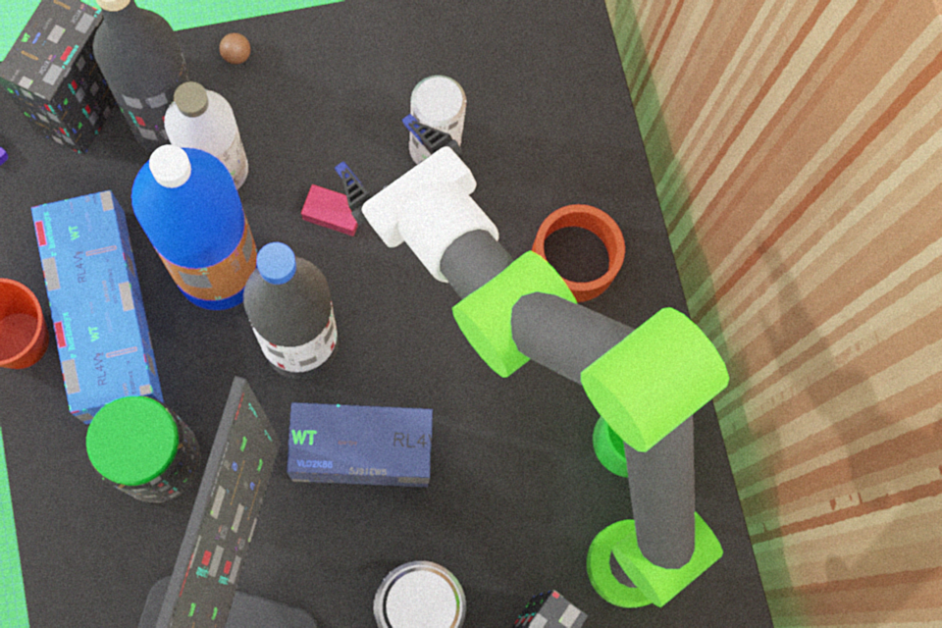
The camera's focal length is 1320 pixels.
Query: How far is the box at (95, 302) away from point (563, 614) in centimeters? Tell me briefly.
Result: Just about 54 centimetres.
Query: How far is the block at (329, 210) away from the ball at (235, 48) in centimeters? Tell me briefly.
Result: Just about 20 centimetres.
Query: How far is point (41, 254) away from point (24, 362) in centimeters? Tell me briefly.
Result: Just about 11 centimetres.
Query: How far is point (276, 479) away from point (699, 293) in centimeters? Tell me briefly.
Result: Just about 51 centimetres.
Query: How far is point (97, 200) away from point (57, 378) in centimeters? Tell me briefly.
Result: Just about 18 centimetres.
